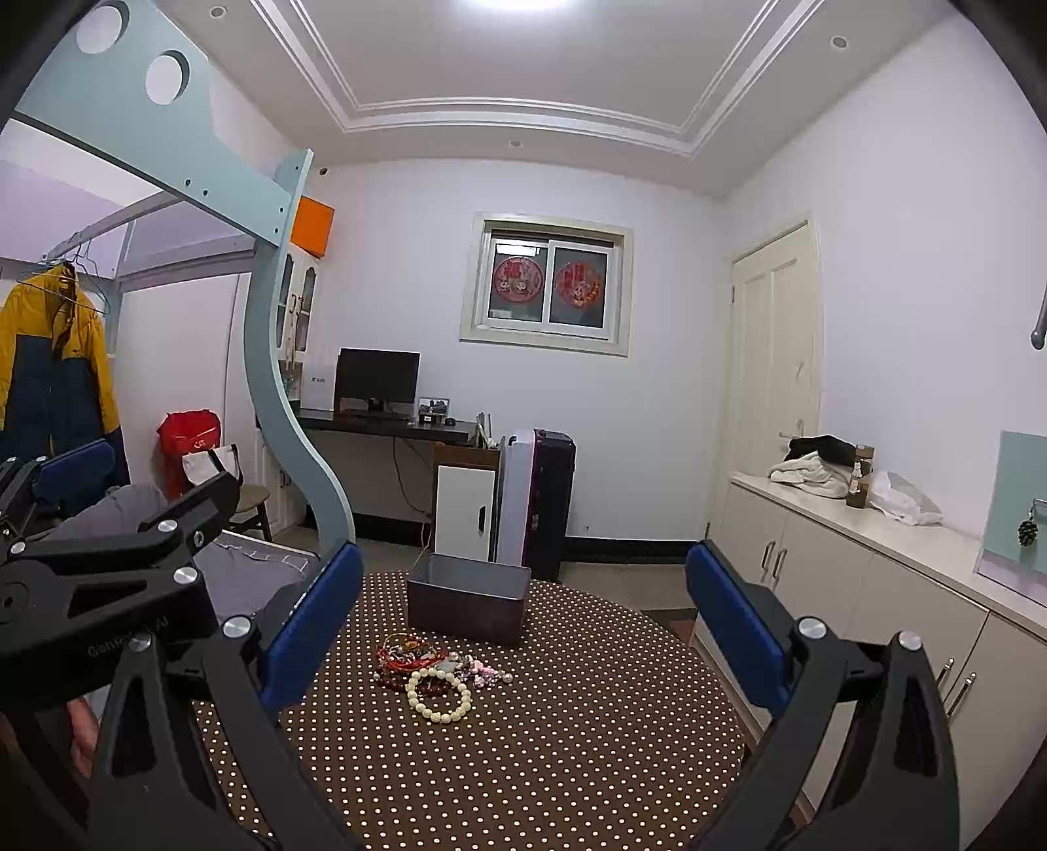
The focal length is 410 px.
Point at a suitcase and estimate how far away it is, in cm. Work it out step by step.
Location: (536, 476)
Opposite edges: (500, 501), (568, 507)
Span in the image = √((568 - 500)² + (507 - 501)²) = 68 px
True span ≈ 32.6 cm
Depth = focal length × true span / span in the image = 410 × 32.6 / 68 = 196.6 cm
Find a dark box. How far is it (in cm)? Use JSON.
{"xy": [463, 598], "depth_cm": 43.1}
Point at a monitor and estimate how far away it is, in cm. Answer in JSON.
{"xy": [376, 376], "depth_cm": 222.9}
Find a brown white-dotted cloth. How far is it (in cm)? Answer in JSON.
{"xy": [608, 743], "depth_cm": 27.4}
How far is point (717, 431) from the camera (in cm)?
242.1
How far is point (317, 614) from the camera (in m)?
0.081
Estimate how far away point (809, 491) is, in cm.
112.7
